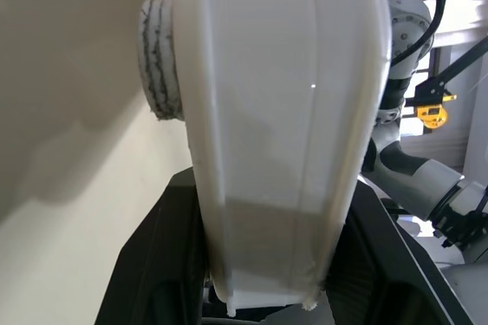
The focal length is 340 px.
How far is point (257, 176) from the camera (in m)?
0.06
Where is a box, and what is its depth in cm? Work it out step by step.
Location: (276, 115)
Opposite edges: (187, 128), (372, 128)
Span in pixels = 372 - 187 = 185 px
True span ≈ 3.2 cm
Distance from the camera = focal length * true span / span in pixels = 340 * 3.2 / 185 = 5.9 cm
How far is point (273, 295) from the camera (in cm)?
7.9
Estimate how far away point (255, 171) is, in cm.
6.0
